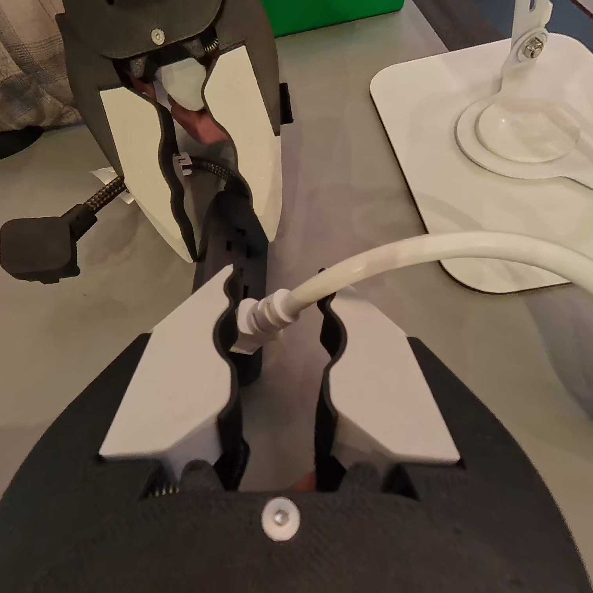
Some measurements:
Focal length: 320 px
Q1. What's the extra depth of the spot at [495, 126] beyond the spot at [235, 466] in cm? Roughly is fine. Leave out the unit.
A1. 7

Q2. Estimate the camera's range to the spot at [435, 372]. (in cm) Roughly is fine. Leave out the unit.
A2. 8

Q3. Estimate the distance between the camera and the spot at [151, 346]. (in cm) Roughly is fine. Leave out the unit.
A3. 9

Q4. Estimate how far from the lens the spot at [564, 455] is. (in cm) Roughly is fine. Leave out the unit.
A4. 15

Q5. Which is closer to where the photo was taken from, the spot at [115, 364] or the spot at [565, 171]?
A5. spot at [115, 364]

